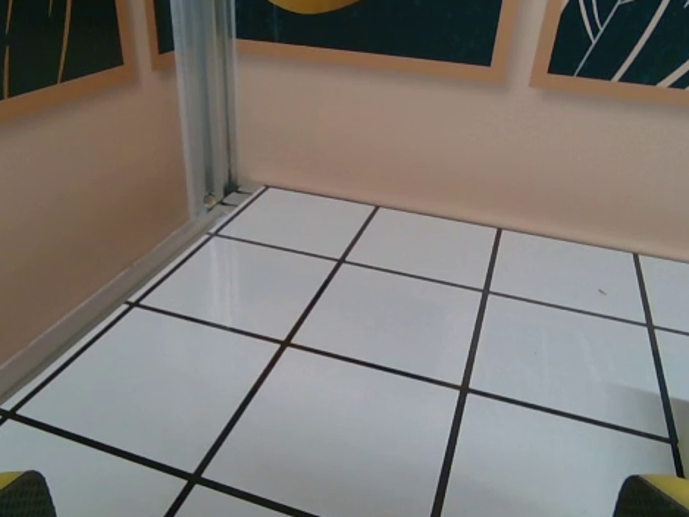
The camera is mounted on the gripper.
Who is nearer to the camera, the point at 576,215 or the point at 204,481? point at 204,481
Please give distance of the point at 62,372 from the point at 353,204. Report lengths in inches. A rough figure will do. 11
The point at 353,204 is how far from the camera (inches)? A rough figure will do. 19
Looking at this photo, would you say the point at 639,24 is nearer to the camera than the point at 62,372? no
